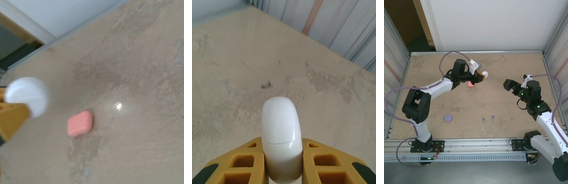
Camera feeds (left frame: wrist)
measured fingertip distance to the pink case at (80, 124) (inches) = 12.7
